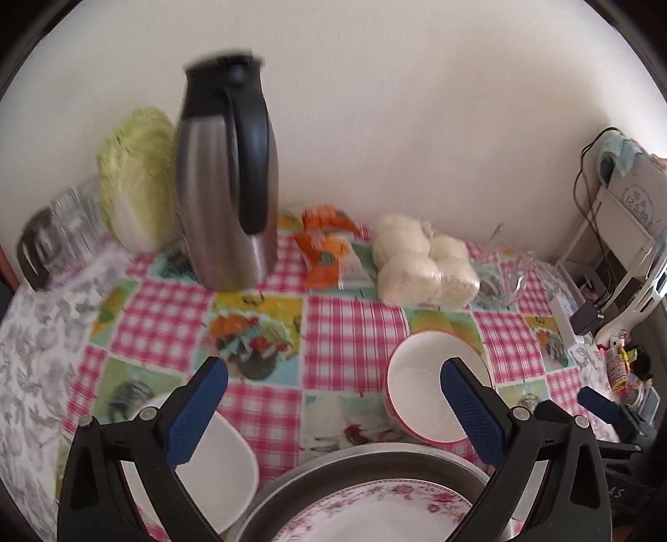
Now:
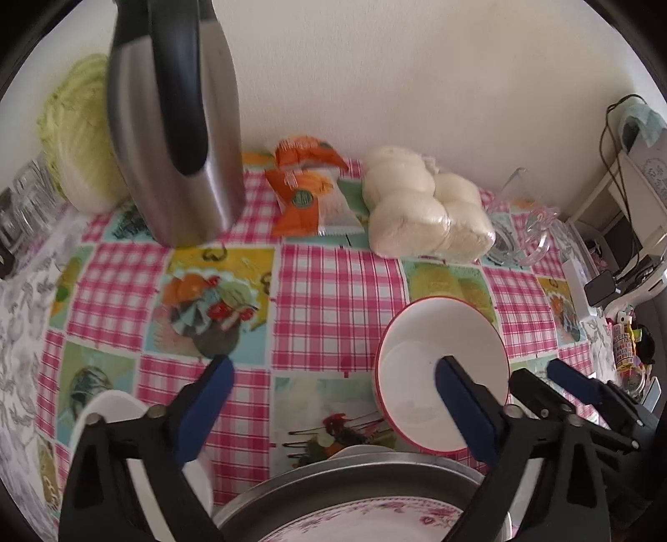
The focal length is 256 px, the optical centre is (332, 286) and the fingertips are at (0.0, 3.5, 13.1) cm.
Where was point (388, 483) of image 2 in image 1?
[398, 471]
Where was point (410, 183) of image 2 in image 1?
[410, 246]
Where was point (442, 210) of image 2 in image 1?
[434, 267]
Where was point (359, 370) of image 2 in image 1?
[372, 391]
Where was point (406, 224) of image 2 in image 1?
[407, 280]
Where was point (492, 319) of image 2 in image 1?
[481, 352]
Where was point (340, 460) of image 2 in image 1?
[360, 448]
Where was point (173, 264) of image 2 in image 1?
[217, 304]
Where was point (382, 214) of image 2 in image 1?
[388, 272]
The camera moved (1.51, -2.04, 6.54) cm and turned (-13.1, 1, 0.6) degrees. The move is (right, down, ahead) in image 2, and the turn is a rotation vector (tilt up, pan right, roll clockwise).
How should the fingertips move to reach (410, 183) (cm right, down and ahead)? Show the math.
Same point in image 1: (410, 246)
Lens distortion: small
With the camera's turn undone = (410, 246) rotated by (13.1, -1, -0.6) degrees = (409, 182)
Disparity in x = 409 - 410 = -1 px, too small to triangulate
Depth ~ 22.8 cm
Right of the camera ~ 7.6 cm
Down from the camera ~ -10.1 cm
Offset = (right, down, depth) - fingertips = (7.6, -10.1, 22.8) - (0.0, 3.5, 13.1) = (7.6, -13.6, 9.7) cm
If I closed now, would that point be between the fingertips? no
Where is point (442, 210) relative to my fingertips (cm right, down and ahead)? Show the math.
Same point in image 1: (434, 267)
Lens distortion: too large to triangulate
Depth ~ 21.9 cm
Right of the camera ~ 10.4 cm
Down from the camera ~ -7.2 cm
Offset = (right, down, depth) - fingertips = (10.4, -7.2, 21.9) - (0.0, 3.5, 13.1) = (10.4, -10.7, 8.8) cm
If I closed now, would that point be between the fingertips? no
